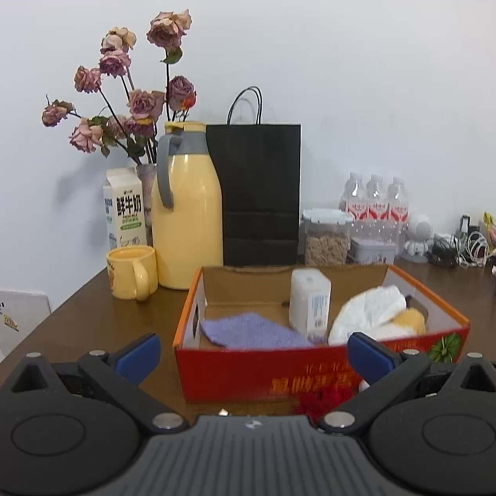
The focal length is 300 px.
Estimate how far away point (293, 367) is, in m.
0.262
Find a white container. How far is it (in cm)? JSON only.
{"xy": [364, 250], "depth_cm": 67.0}
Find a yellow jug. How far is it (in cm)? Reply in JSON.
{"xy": [185, 190], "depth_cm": 50.5}
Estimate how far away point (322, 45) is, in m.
0.629
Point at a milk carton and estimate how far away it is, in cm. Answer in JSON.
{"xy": [122, 187], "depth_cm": 57.0}
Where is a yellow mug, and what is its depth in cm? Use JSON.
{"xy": [133, 277], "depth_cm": 48.6}
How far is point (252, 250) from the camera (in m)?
0.682
